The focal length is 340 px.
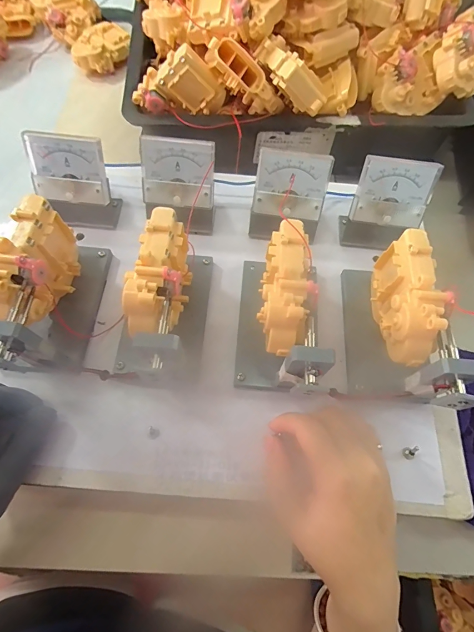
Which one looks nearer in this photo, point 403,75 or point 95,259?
point 95,259

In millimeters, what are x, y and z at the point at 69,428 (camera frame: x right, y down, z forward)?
(-132, 88, 272)

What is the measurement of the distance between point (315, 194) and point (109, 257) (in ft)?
0.658

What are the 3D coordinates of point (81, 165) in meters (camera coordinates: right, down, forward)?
(-0.138, -0.133, 0.307)

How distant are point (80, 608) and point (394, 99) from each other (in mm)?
700

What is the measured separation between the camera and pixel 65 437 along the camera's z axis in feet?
0.882

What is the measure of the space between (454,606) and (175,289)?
63.9 cm

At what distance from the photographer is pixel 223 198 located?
14.55 inches

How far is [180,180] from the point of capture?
31.3 cm

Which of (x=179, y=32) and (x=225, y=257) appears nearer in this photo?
(x=225, y=257)

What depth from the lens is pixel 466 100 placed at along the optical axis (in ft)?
1.345

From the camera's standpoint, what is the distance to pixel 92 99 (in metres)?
0.536

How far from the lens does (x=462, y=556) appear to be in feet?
0.997

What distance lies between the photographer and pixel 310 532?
0.698ft

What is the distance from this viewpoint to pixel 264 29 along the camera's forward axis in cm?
34.6

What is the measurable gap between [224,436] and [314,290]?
13.4 centimetres

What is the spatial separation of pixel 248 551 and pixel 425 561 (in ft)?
0.515

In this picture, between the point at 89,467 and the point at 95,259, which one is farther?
the point at 95,259

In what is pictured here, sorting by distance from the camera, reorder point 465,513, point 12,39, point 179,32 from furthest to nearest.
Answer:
1. point 12,39
2. point 179,32
3. point 465,513

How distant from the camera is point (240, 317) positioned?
0.311 m

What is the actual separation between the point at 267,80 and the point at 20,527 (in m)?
0.485

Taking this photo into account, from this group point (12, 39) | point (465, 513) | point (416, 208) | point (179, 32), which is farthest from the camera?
point (12, 39)

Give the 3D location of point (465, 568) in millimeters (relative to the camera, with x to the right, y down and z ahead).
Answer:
(201, 222, 301)
